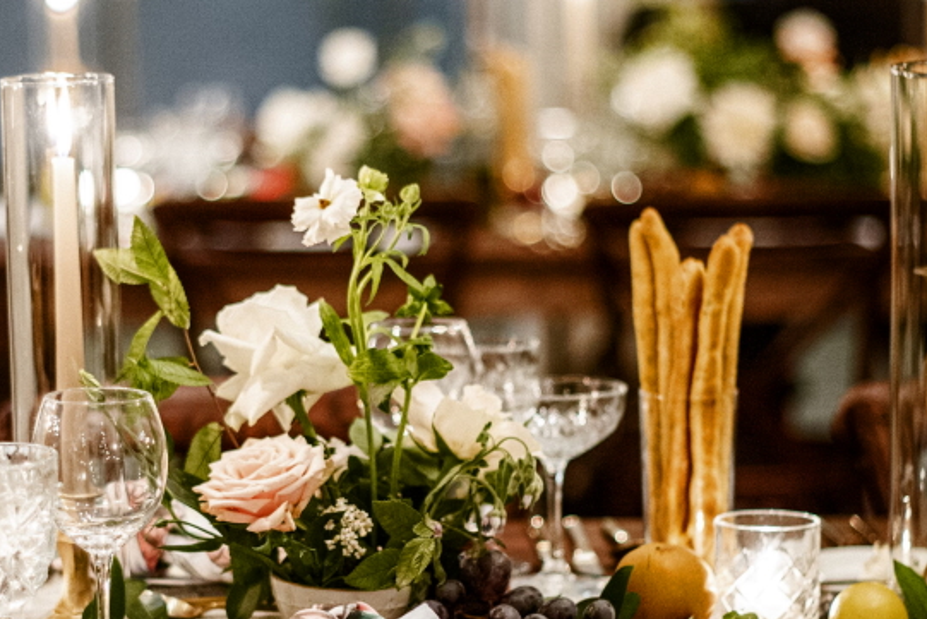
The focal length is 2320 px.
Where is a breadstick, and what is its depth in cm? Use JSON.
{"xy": [662, 366], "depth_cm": 150.2}
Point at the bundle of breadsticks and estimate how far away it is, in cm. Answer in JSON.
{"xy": [686, 376], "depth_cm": 149.6}
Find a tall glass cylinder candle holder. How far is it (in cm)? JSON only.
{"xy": [60, 263], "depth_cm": 140.0}
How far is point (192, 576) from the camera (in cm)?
150.7
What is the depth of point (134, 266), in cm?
135.2
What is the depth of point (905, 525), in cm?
144.4
